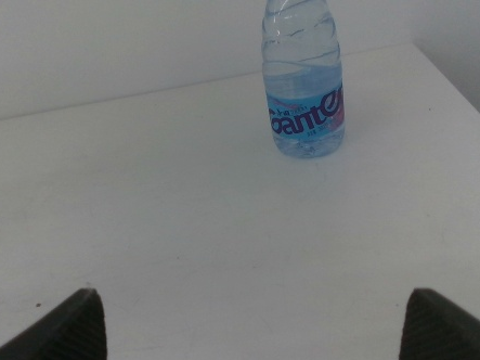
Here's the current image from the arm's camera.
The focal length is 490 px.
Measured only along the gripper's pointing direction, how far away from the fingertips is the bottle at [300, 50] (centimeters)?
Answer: 28.9
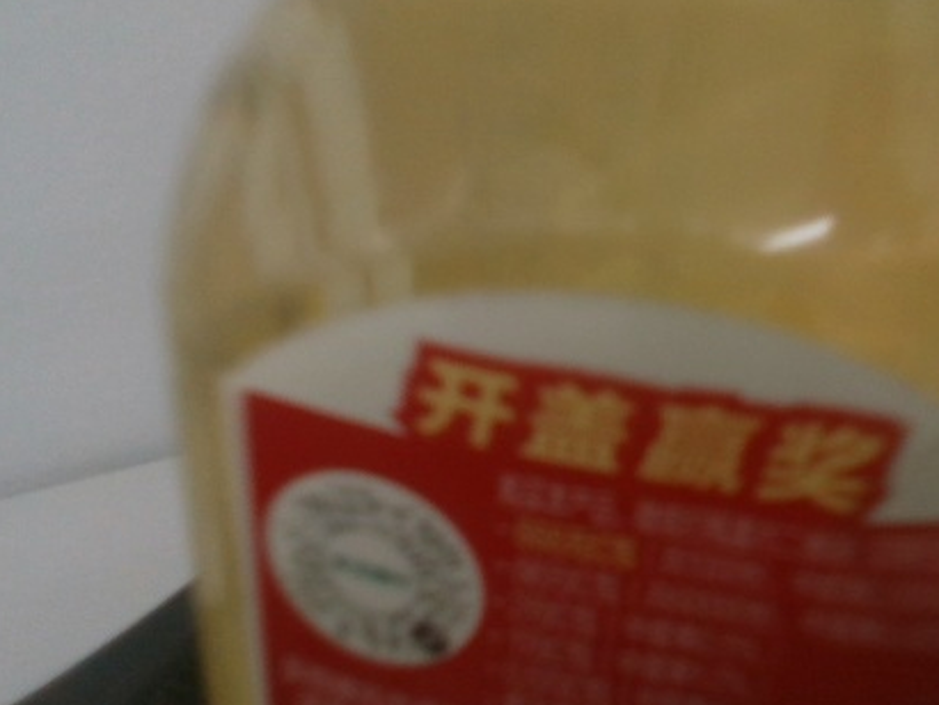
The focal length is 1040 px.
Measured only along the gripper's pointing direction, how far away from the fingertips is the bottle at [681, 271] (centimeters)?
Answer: 19.9
